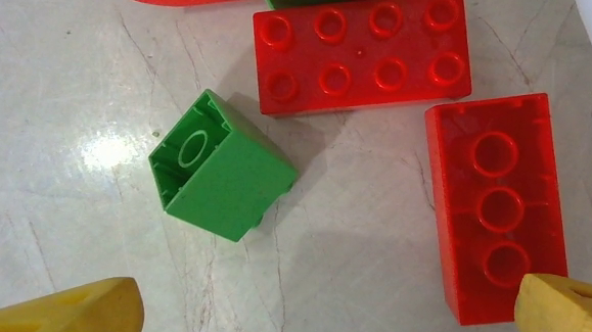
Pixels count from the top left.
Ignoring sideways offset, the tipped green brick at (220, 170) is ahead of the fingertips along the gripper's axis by 3.1 centimeters.
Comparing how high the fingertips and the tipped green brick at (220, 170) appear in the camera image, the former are lower.
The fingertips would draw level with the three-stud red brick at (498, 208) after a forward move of 2.9 centimeters.
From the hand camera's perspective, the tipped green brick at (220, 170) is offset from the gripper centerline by 1.7 centimeters up.
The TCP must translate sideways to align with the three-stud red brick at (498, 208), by 4.9 centimeters right.
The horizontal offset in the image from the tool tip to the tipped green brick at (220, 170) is 3.1 centimeters left.
